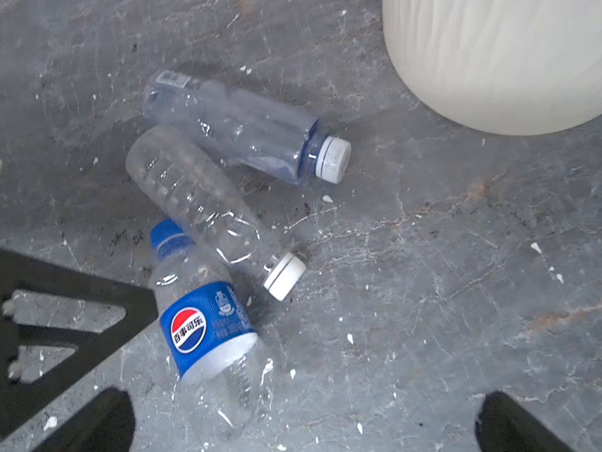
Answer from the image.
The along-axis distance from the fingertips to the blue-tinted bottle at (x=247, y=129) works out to 21 cm.
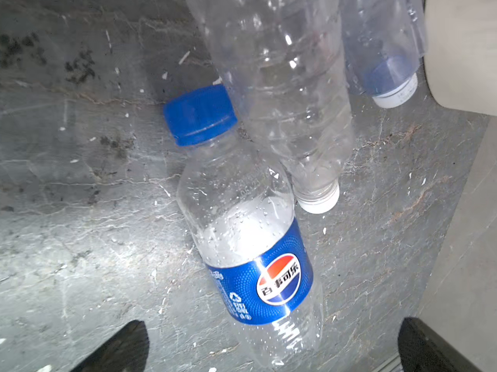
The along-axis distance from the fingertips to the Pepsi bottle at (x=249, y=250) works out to 4 cm.
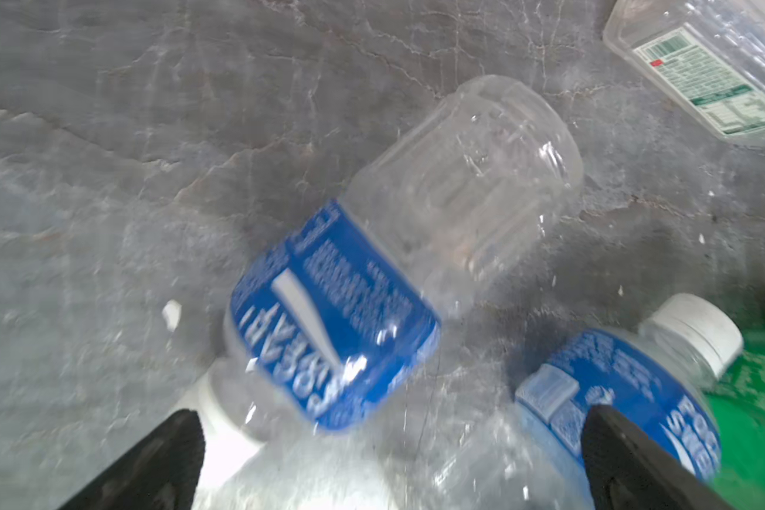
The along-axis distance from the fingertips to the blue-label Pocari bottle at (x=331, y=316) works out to 3 cm.
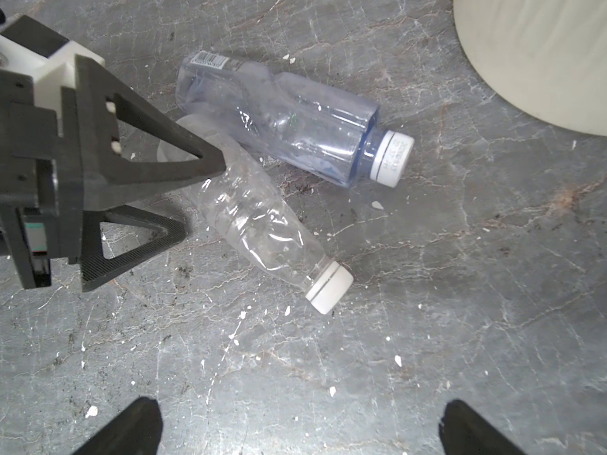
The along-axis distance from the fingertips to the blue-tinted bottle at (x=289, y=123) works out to 14 cm.
